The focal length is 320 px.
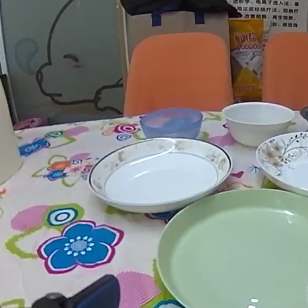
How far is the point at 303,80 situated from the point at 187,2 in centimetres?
58.9

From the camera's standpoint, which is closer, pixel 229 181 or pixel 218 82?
pixel 229 181

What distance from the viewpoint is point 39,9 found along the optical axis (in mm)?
1549

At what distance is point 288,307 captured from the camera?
0.209 m

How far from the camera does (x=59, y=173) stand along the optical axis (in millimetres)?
491

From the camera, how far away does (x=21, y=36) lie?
1.620m

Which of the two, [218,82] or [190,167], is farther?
[218,82]

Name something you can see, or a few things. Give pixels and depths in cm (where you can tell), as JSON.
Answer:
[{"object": "blue bowl", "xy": [171, 122]}, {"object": "green plate", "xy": [261, 259], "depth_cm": 26.3}]

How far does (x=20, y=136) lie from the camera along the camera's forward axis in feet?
2.284

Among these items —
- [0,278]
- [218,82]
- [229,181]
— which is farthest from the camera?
[218,82]

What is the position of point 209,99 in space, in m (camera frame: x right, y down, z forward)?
(0.177, -0.180, 1.037)

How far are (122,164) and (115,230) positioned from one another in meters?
0.132

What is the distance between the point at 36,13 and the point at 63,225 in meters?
1.583

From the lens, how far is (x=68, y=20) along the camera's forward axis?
5.118 feet

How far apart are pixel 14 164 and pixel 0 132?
62 millimetres

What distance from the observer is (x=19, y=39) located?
5.349 ft

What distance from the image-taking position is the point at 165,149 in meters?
0.470

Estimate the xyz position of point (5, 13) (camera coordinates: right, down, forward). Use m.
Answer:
(-0.884, -0.821, 1.568)
